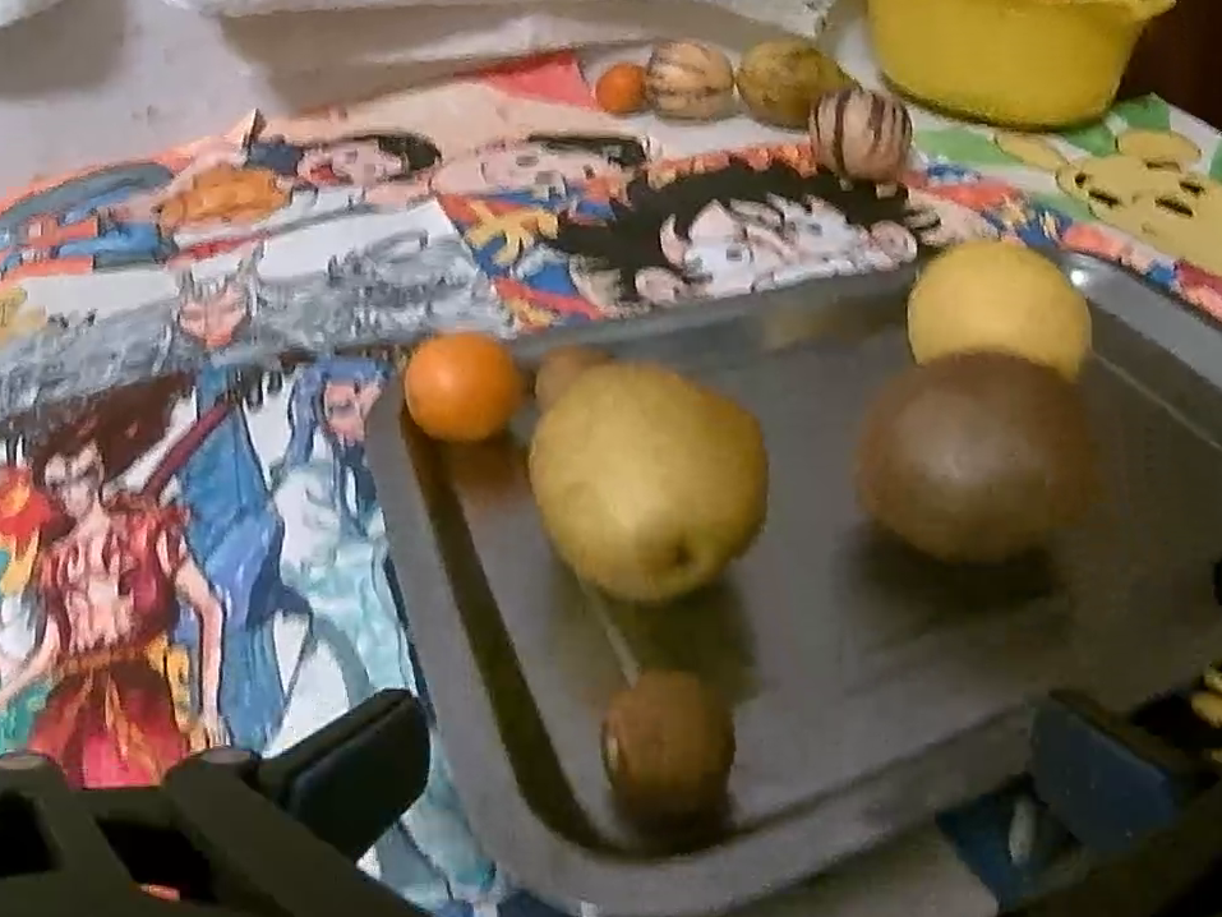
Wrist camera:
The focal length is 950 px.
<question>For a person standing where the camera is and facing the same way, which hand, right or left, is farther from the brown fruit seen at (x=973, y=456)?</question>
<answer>Left</answer>
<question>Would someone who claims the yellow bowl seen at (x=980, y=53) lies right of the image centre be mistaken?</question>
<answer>No</answer>
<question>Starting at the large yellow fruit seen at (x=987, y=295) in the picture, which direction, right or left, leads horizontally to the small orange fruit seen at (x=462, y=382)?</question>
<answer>Left</answer>
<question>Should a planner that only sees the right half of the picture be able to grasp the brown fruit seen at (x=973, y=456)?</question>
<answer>Yes</answer>
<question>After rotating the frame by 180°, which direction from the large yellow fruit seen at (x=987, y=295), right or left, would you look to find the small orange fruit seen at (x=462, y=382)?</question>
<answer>Right</answer>
